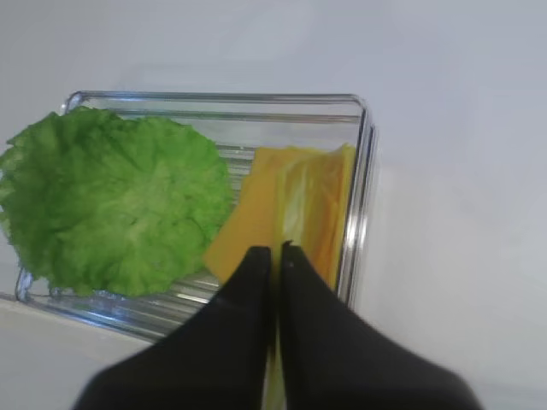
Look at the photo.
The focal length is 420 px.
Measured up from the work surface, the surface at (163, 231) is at 3.3 centimeters.
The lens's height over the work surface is 25.2 centimeters.
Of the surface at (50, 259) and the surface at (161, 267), the surface at (50, 259) is higher.
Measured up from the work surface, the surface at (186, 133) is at 3.4 centimeters.
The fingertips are 13.7 centimeters off the work surface.
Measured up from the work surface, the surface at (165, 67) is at 0.0 centimeters.
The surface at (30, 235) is 8.1 centimeters above the work surface.
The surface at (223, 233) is 3.3 centimeters above the work surface.
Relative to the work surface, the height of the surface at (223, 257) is 3.5 centimeters.
